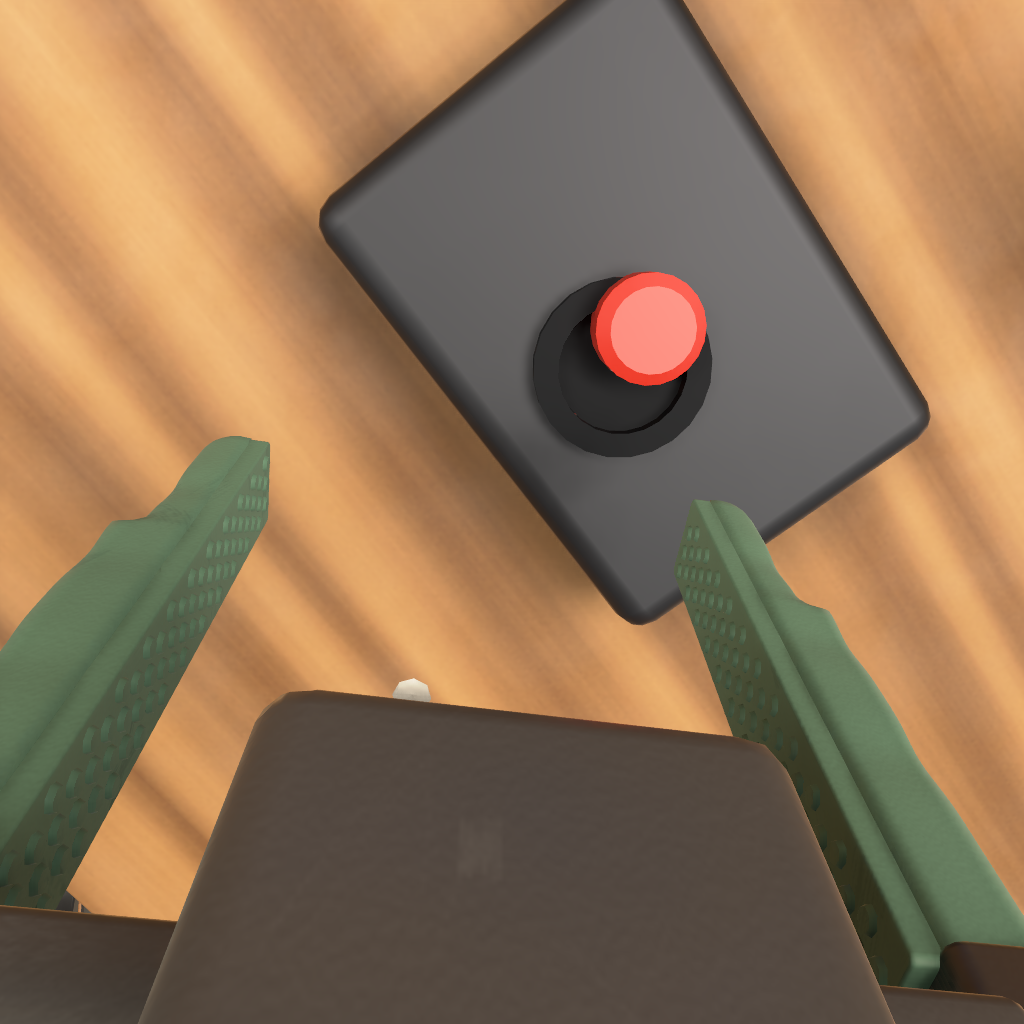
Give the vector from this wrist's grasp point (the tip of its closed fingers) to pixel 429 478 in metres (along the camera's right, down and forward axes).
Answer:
(-0.018, -0.009, 0.088)

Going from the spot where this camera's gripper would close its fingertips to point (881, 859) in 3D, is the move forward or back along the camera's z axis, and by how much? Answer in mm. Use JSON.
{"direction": "back", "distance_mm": 80}

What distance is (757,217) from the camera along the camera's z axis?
20.5 centimetres

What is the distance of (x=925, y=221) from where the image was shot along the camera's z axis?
0.24m

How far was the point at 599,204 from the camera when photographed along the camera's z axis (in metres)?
0.20

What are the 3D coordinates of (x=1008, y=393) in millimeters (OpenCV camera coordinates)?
(148, -35, 256)

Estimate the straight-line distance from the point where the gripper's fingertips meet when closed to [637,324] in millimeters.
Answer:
62

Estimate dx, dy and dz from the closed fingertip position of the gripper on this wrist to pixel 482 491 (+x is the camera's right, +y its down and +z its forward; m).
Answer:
(-0.003, -0.005, 0.089)

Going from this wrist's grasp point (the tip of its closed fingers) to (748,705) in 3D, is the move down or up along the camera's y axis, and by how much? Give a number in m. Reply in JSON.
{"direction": "down", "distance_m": 0.029}

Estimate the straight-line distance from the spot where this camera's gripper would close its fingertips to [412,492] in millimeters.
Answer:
92

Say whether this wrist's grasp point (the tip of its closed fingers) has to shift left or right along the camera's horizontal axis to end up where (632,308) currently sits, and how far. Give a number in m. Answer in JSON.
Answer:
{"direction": "right", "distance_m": 0.034}

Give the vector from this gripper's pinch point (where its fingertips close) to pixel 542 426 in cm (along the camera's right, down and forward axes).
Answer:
(1.4, -2.1, 4.9)

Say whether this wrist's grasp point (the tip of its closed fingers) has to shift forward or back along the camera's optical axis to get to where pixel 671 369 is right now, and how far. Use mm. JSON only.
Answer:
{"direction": "forward", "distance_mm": 32}

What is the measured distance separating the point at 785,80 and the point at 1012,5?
62 mm

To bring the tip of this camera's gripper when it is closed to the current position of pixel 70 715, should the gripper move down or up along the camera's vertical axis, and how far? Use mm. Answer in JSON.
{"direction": "down", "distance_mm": 22}

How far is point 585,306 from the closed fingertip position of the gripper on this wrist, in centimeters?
6.5

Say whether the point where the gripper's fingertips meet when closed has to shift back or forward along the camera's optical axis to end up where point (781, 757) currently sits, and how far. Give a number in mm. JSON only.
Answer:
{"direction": "back", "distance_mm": 57}

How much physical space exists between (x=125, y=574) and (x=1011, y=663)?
27.6 centimetres

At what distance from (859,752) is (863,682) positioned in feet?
0.05

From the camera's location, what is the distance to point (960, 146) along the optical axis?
236 millimetres
